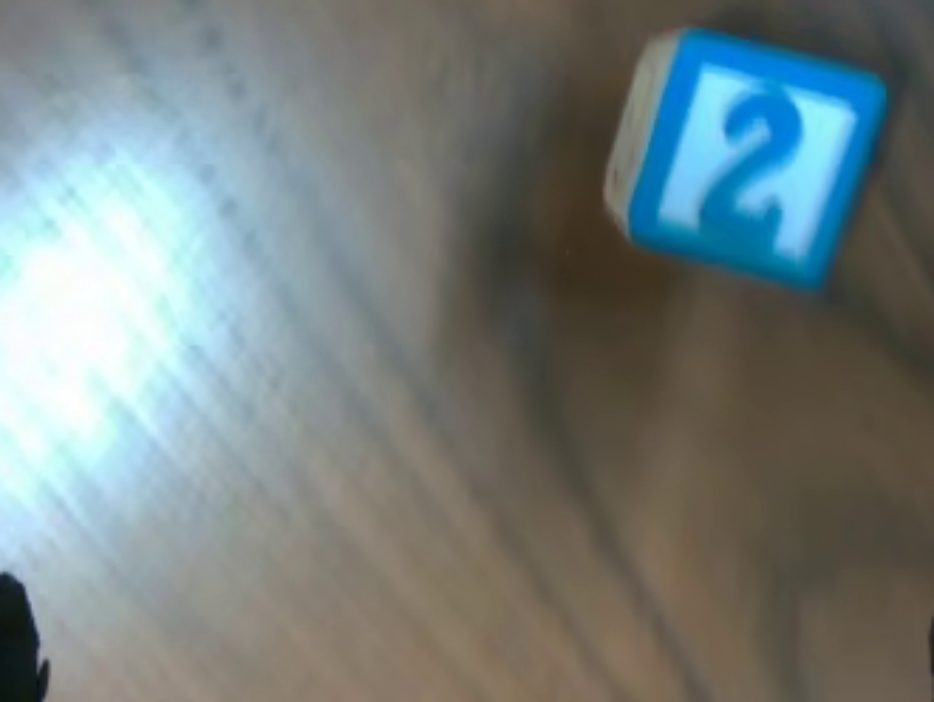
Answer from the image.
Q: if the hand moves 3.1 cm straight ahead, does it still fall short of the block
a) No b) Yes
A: b
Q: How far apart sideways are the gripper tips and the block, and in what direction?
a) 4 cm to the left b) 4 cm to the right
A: b
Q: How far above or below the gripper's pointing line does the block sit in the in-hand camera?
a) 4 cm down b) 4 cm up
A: b
